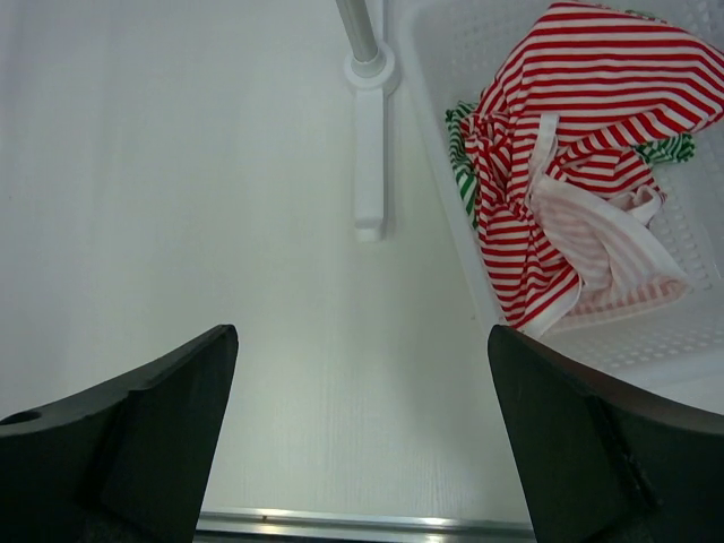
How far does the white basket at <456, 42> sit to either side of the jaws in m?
right: 0.086 m
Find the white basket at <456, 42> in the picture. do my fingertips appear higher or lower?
lower
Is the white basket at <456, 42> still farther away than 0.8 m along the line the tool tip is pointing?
no
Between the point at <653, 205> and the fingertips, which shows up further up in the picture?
the point at <653, 205>
